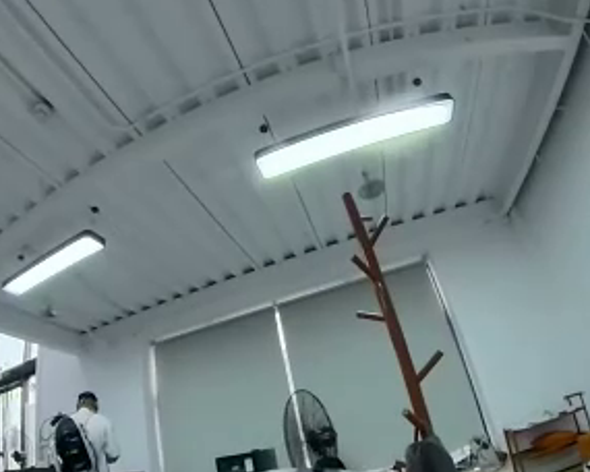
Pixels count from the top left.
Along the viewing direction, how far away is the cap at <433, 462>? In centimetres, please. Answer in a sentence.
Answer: Along the camera's viewing axis, the cap at <433, 462> is 44.9 cm out.
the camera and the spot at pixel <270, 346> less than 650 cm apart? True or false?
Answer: true
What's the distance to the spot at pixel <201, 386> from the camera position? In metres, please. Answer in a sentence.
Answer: The camera is separated from the spot at pixel <201, 386> by 3.116 m.
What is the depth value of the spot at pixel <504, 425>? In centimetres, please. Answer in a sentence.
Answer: Measured from the camera, the spot at pixel <504, 425> is 193.7 cm away.
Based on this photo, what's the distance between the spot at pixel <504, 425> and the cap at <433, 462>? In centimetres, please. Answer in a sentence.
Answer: A straight line from the spot at pixel <504, 425> to the cap at <433, 462> would be 237.3 cm long.
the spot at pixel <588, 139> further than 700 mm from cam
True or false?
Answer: true
